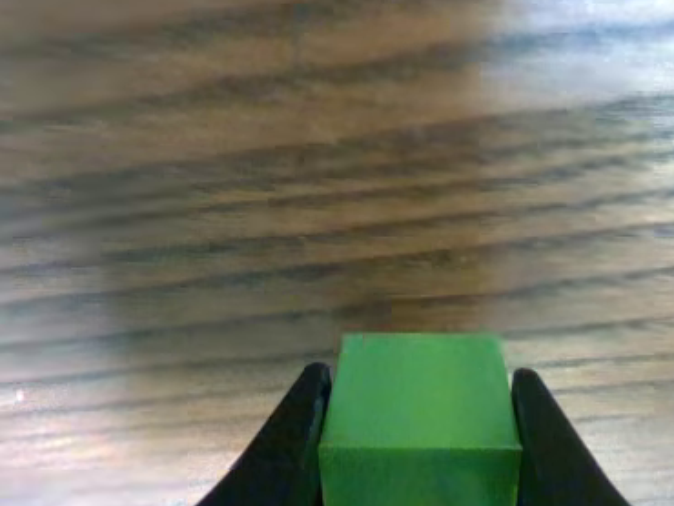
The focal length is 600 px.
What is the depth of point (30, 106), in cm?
9.2
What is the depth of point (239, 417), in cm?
11.8
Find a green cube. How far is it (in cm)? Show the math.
Pixel: (418, 445)
Endpoints: (323, 437), (518, 437)
Apparent size = 518 − 323 = 195 px
Physical size ≈ 2.5 cm
Distance = focal length × physical size ÷ apparent size = 600 × 2.5 ÷ 195 = 7.7 cm
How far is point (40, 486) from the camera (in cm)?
12.2
